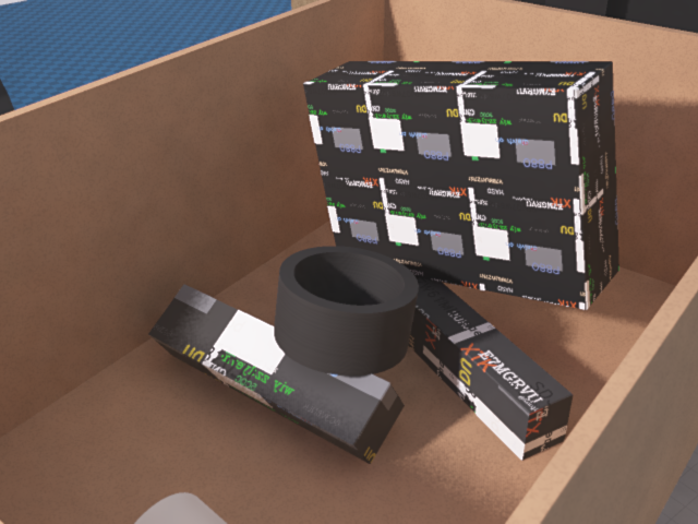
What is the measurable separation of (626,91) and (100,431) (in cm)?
49.0

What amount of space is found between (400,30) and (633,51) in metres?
0.223

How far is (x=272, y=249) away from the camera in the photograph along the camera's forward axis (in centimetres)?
76.2

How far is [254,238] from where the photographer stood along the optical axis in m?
0.735

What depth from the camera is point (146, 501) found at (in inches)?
20.65

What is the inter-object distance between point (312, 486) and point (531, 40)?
0.418 m

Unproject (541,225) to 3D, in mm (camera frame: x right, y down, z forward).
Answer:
(131, -25, 558)

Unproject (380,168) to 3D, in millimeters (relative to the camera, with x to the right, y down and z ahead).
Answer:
(24, -71, 623)

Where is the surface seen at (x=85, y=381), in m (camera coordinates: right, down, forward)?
(-0.200, 0.091, 0.622)

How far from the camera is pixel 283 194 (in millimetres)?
748

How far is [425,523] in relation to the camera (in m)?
0.510

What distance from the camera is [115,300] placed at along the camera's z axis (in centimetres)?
61.9

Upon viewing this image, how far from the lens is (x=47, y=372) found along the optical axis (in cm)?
58.8

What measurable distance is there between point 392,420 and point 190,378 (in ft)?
0.546

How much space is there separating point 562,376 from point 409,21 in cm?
36.1

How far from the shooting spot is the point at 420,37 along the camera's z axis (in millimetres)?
772

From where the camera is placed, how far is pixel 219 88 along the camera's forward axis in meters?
0.636

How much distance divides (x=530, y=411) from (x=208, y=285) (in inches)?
11.96
